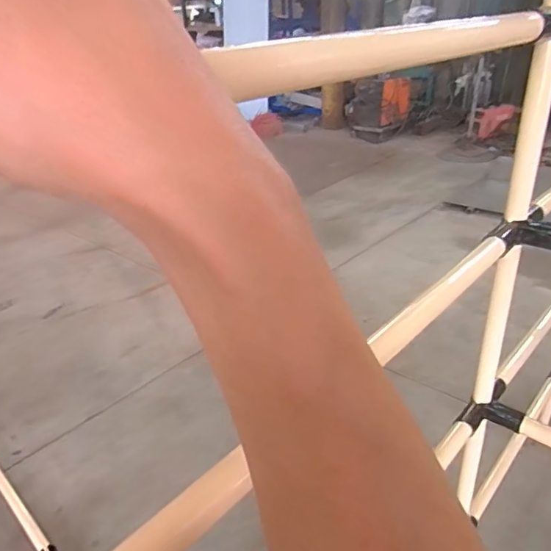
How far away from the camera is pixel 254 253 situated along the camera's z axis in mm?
112

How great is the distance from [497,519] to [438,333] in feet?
2.063

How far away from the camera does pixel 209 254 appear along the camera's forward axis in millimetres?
112

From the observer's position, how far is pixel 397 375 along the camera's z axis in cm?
174.3

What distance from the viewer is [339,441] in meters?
0.118

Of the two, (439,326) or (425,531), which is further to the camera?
(439,326)

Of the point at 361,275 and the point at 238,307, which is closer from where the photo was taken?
the point at 238,307

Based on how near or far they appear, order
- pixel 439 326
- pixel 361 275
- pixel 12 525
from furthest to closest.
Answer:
pixel 361 275 > pixel 439 326 > pixel 12 525

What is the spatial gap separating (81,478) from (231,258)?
1.470m

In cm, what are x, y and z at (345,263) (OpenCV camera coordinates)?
(33.6, -5.6, 236.9)

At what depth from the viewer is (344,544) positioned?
0.122 m

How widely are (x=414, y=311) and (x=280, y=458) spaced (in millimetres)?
365

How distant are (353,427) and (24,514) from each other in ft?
4.807

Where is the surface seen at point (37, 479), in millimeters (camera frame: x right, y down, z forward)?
(-674, 579, 1365)

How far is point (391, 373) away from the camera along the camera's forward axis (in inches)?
67.90

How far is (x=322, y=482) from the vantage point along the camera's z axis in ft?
0.400

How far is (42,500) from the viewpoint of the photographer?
130.8 centimetres

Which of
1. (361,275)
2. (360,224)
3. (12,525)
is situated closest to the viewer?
(12,525)

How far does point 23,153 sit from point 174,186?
0.104ft

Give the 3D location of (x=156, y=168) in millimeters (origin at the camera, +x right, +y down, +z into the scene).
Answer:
(-26, -23, 107)

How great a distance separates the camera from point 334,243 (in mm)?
2451

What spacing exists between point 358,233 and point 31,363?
162.8 cm

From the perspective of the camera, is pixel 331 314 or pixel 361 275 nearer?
pixel 331 314
